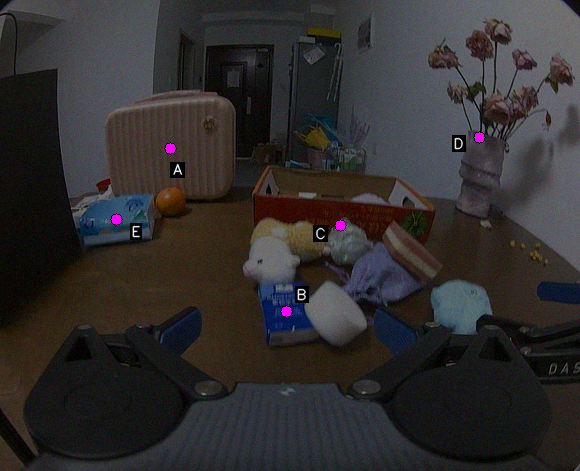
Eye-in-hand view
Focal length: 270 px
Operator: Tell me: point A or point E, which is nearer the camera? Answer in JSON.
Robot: {"value": "point E"}
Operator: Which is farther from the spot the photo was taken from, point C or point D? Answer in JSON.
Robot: {"value": "point D"}
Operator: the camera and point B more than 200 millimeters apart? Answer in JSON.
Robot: {"value": true}
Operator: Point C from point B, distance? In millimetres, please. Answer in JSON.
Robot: {"value_mm": 164}
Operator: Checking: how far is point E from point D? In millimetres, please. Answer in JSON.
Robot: {"value_mm": 859}
